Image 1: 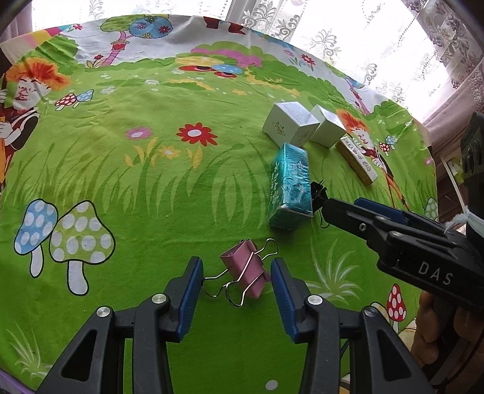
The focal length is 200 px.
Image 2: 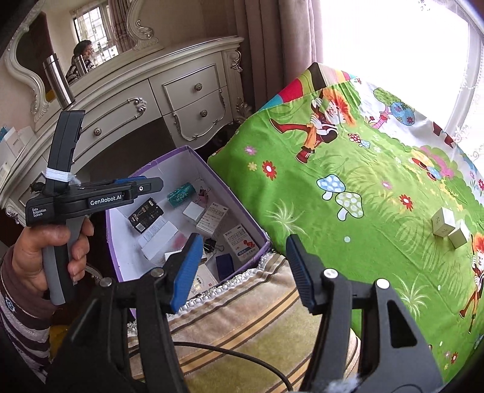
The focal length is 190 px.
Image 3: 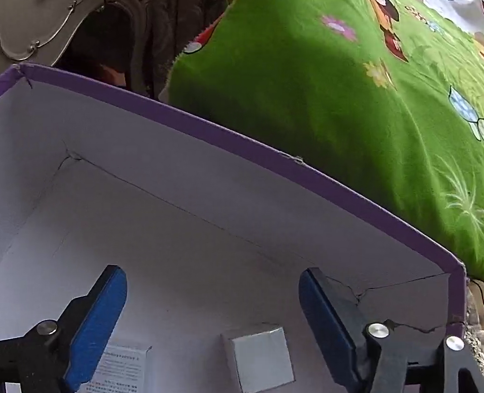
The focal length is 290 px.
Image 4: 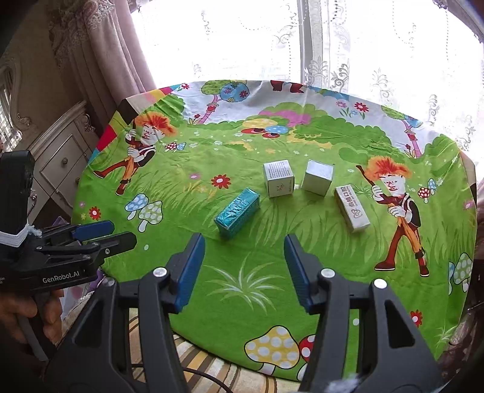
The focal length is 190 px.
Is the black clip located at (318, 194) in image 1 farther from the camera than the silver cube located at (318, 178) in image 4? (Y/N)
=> N.
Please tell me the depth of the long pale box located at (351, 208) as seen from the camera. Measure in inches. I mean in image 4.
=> Approximately 9.7 inches.
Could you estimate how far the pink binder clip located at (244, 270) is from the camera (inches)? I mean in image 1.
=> Approximately 4.2 inches.
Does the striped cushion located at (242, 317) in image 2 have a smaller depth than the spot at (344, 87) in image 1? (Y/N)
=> Y.
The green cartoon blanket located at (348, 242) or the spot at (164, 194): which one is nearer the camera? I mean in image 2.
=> The green cartoon blanket located at (348, 242).
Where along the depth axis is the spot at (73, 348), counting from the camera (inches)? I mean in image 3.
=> Approximately 2.3 inches.
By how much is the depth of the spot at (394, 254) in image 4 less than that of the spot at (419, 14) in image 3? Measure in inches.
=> 3.5 inches.
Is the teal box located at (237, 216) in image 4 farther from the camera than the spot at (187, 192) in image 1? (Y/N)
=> Y.
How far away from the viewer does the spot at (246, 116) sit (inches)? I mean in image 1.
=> Approximately 8.9 inches.
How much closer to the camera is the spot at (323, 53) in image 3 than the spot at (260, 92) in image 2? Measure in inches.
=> 21.2 inches.
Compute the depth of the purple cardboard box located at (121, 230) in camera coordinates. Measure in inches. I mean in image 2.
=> Approximately 13.8 inches.
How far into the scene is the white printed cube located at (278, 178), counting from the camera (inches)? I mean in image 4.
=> Approximately 10.6 inches.
